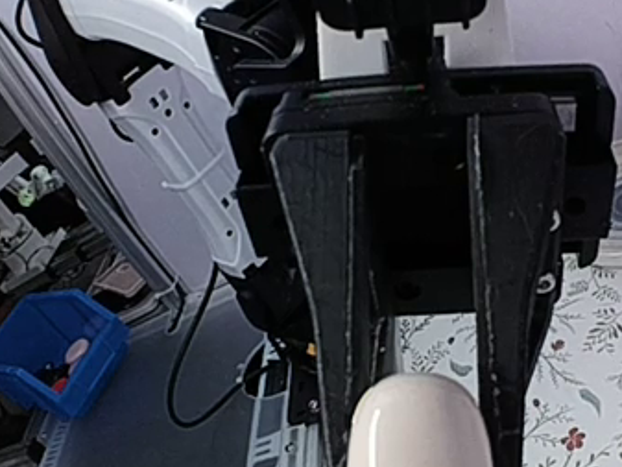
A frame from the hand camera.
So how far away from us is the point at 303,251 in this picture? Answer: 13.1 centimeters
Where along the depth axis is the point at 203,165, counting from the camera? Answer: 51.5 centimeters
What is the depth value of the point at 21,155? Answer: 87.0 centimeters
Is the point at 517,384 more in the foreground than the point at 229,266? Answer yes or no. Answer: Yes
Is the distance from the camera to the point at 508,229 smaller than the distance from the camera to the point at 45,408? Answer yes or no. Answer: Yes
What is the true 3D distance from the point at 21,155 to the point at 517,384? Answer: 90.5 centimeters
